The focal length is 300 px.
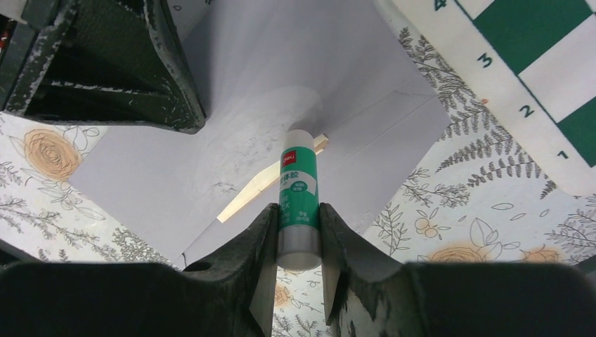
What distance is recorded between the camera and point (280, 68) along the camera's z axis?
16.2cm

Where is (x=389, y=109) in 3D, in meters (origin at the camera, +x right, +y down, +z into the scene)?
(0.049, -0.035, 0.167)

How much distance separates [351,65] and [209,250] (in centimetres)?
16.8

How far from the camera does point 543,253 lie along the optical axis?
20.3cm

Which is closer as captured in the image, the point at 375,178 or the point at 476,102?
the point at 476,102

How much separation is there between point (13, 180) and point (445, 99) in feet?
0.967

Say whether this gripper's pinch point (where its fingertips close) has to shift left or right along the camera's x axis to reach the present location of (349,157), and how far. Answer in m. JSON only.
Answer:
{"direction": "right", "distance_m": 0.030}

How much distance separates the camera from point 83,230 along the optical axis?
0.236 metres

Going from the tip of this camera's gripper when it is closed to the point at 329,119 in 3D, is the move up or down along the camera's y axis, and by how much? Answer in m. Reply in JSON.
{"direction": "up", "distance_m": 0.048}

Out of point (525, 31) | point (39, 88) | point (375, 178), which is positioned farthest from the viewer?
point (375, 178)

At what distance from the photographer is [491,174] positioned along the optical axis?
0.180 metres

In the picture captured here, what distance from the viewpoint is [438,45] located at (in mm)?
148

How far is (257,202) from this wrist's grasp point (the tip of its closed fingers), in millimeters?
63

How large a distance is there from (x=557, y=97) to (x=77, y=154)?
28.7 cm

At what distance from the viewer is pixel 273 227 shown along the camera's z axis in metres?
0.116

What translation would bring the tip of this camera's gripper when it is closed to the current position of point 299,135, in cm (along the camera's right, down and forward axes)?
(0.0, -3.8, 1.7)

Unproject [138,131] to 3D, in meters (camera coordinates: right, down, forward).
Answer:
(-0.102, -0.025, 0.189)

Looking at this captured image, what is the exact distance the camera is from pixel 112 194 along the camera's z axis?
0.707 ft

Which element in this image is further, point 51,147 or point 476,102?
point 51,147

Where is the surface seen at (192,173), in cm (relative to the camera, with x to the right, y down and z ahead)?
(-7.1, 0.1, 20.0)

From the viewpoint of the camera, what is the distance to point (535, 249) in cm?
20.3

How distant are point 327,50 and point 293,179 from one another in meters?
0.069

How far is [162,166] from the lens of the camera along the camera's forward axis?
200 mm

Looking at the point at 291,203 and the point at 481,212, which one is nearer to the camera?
the point at 291,203

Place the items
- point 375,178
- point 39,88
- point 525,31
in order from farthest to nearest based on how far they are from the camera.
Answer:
point 375,178 → point 525,31 → point 39,88

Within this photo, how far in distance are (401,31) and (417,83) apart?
0.091ft

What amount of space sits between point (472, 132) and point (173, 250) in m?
0.223
